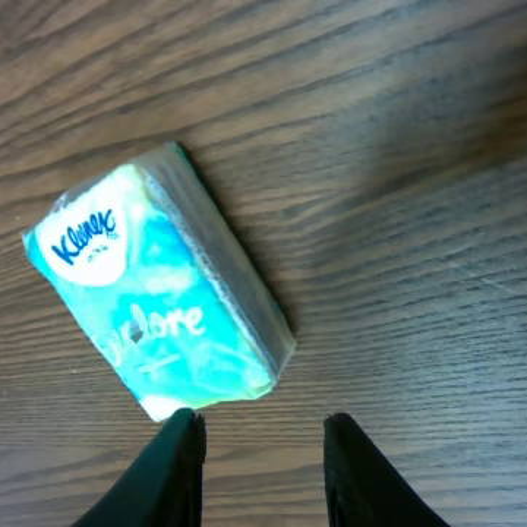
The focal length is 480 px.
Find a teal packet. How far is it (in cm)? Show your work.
Position in the image: (135, 249)
Opposite edges: (91, 182), (227, 401)
Size in pixels = √((227 - 91)² + (401 - 182)²) = 258 px
Actual size ≈ 7.2 cm
Distance = focal length × actual size / size in pixels = 480 × 7.2 / 258 = 13.4 cm
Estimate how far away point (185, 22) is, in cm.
12.2
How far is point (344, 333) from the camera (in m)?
0.149
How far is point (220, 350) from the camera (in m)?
0.132
